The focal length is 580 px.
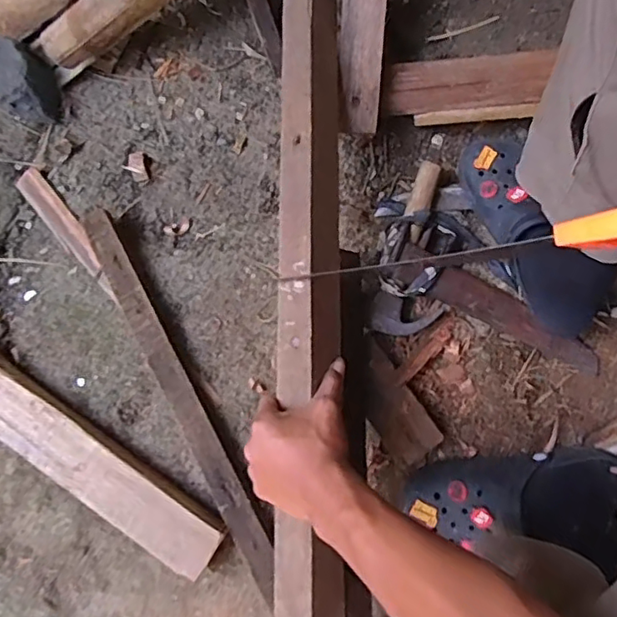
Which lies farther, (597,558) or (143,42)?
(143,42)

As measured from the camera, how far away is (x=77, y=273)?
2.573ft

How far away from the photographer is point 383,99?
2.303ft

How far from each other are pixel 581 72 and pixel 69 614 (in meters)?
0.80

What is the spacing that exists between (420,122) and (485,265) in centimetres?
20.0

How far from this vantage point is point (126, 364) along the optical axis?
0.78 meters

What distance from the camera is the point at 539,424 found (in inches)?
28.47

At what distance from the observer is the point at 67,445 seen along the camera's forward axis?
740 mm

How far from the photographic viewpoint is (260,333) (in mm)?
755

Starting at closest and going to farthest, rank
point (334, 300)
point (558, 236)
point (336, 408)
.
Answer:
1. point (558, 236)
2. point (336, 408)
3. point (334, 300)

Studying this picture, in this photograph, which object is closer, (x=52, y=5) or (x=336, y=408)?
(x=336, y=408)

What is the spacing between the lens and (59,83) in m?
0.79

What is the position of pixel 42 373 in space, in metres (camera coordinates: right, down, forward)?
(-0.317, 0.068, 0.789)

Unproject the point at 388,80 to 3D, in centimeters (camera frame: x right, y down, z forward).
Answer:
(10.1, -28.9, 69.1)

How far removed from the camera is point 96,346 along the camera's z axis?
776 millimetres

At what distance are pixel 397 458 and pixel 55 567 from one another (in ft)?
1.36

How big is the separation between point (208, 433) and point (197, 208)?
27.8cm

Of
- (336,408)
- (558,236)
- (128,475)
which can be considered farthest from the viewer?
(128,475)

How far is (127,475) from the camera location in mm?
729

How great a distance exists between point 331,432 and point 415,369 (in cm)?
19.9

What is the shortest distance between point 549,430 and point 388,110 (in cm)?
44.3

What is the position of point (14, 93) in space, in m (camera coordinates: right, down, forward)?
(-0.359, -0.271, 0.735)

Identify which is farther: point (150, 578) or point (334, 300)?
point (150, 578)
